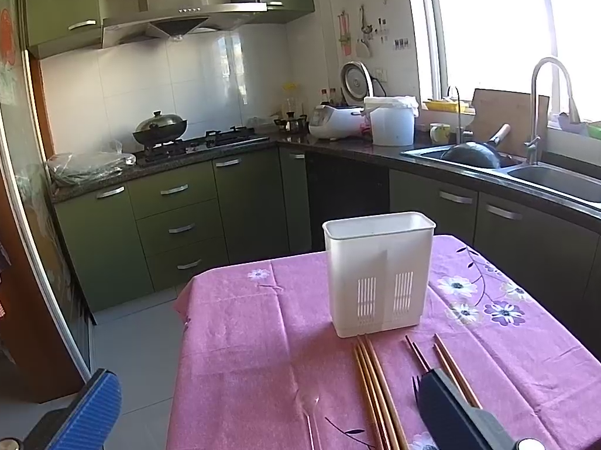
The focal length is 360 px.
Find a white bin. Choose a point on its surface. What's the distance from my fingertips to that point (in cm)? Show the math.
Where the fingertips would meet: pixel (267, 367), depth ≈ 13.1 cm
White bin: pixel (381, 255), depth ≈ 43.9 cm
Ahead = object depth - fingertip depth = 43.9 - 13.1 = 30.8 cm
Right of the fingertips ≈ 14.2 cm
Down from the fingertips ≈ -5.7 cm
Straight-line distance = sqrt(ahead^2 + right^2 + down^2) = sqrt(30.8^2 + 14.2^2 + (-5.7)^2) = 34.4 cm
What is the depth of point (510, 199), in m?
0.811
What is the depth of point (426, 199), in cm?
112.9
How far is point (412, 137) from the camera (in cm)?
145.1
